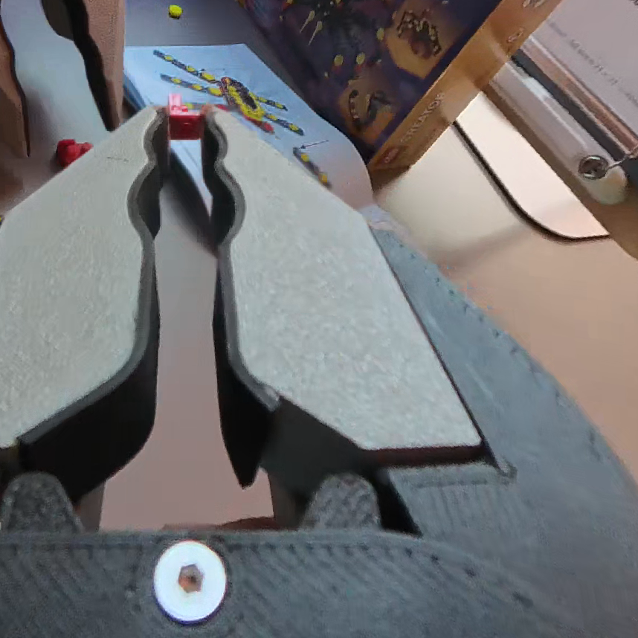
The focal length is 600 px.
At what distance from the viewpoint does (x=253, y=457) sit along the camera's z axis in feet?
0.263

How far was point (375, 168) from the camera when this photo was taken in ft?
1.097

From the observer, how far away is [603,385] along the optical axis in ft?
1.119

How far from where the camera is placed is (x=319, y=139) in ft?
1.010

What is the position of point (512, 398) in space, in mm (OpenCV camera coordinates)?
(21, 7, 81)

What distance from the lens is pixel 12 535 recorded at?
0.178 feet

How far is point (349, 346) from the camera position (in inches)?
3.20

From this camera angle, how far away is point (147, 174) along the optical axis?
3.97 inches

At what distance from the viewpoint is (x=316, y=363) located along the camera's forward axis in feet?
0.258

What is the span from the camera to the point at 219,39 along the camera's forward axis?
335 millimetres
